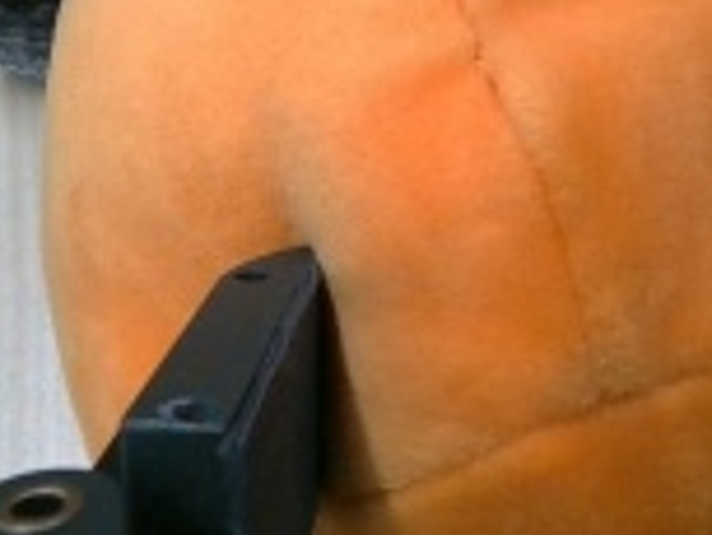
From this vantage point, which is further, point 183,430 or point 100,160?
point 100,160

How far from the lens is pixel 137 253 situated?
0.311ft

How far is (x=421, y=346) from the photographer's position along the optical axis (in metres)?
0.081

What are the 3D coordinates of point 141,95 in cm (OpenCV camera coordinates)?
(-1.8, -1.5, 9.2)

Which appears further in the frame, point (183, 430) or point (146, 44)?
point (146, 44)

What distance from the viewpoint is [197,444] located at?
0.218 ft

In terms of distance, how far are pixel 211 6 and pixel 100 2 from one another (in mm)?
15

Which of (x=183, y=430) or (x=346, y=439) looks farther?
(x=346, y=439)

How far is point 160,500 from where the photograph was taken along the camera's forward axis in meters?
0.068

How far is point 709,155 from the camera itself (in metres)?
0.077

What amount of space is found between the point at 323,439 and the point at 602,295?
28mm

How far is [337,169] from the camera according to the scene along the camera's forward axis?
0.081m

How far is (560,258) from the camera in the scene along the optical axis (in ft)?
0.254

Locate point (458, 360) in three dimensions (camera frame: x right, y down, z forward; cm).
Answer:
(0.8, 0.7, 8.1)

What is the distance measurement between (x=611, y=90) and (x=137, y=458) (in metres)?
0.043

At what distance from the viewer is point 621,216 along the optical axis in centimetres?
7.7

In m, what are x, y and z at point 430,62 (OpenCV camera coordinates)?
(0.006, -0.016, 0.079)

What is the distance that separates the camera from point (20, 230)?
0.675ft

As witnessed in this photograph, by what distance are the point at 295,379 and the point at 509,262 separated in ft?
0.062
